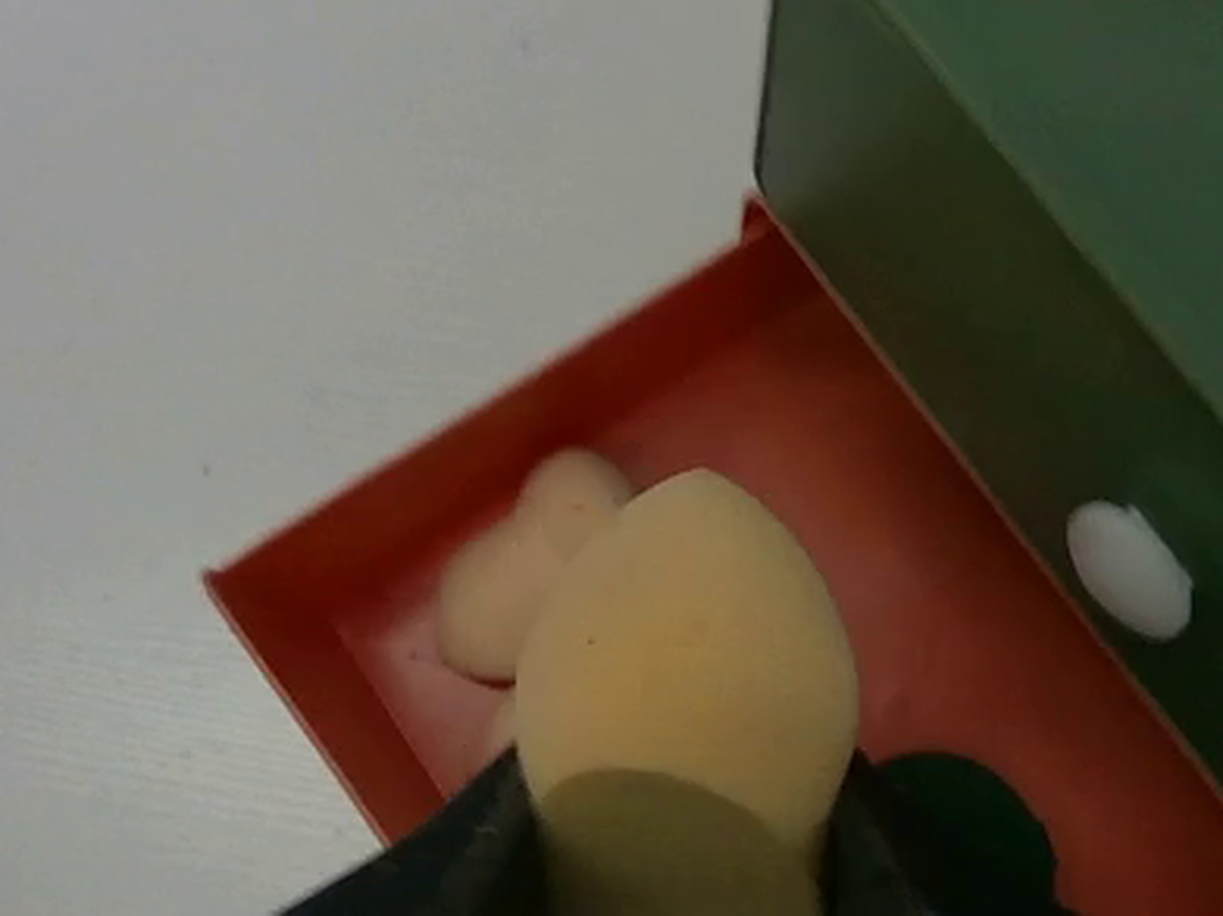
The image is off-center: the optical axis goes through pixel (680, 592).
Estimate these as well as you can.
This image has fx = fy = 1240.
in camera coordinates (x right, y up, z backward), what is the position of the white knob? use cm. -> (6.2, 0.3, -16.9)
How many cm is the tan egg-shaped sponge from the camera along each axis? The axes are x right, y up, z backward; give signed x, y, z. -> (0.0, -1.1, -11.8)
